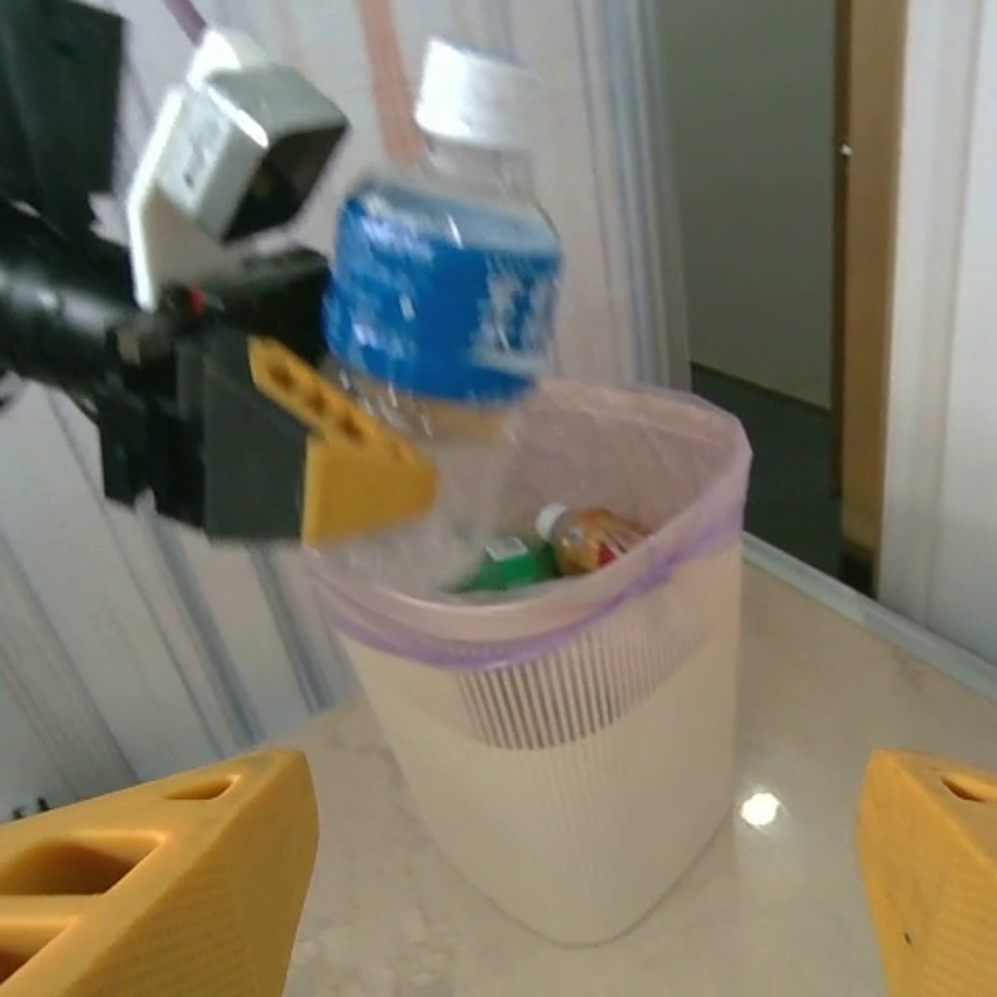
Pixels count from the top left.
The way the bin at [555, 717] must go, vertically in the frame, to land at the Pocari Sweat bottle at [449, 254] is up.
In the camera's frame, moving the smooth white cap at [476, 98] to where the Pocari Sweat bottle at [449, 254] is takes 0.7 cm left, 3.9 cm down and 0.3 cm forward.
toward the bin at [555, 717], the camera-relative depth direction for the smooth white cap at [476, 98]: farther
